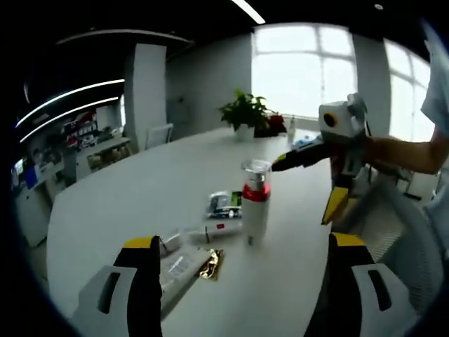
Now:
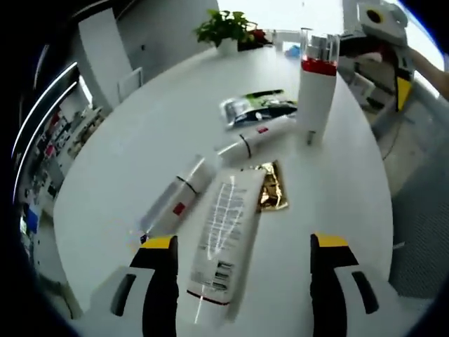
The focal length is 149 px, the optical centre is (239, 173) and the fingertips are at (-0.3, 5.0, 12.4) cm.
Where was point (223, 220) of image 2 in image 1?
[173, 271]
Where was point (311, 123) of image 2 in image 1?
[250, 231]
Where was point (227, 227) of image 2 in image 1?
[173, 276]
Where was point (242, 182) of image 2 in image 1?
[193, 256]
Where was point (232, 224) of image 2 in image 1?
[176, 275]
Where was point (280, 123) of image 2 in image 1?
[236, 225]
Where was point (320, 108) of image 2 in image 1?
[255, 223]
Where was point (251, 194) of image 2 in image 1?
[196, 264]
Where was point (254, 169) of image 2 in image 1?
[206, 250]
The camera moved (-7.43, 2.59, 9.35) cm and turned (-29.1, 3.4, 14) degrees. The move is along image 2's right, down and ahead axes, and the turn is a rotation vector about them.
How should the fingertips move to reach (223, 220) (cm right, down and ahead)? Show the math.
In image 1: (173, 271)
Lens distortion: too large to triangulate
Estimated depth ≈ 13.9 cm
Right of the camera ≈ -1.6 cm
Down from the camera ≈ 4.6 cm
Offset = (right, down, depth) − fingertips = (-1.6, 4.6, 13.9) − (-0.3, 5.0, 12.4) = (-1.3, -0.4, 1.5) cm
Is that point where the fingertips would close? maybe
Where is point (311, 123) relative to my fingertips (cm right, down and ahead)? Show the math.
In image 1: (250, 231)
Lens distortion: too large to triangulate
Estimated depth ≈ 15.3 cm
Right of the camera ≈ 8.5 cm
Down from the camera ≈ -5.8 cm
Offset = (right, down, depth) − fingertips = (8.5, -5.8, 15.3) − (-0.3, 5.0, 12.4) = (8.8, -10.8, 2.9) cm
Is that point where the fingertips would close? no
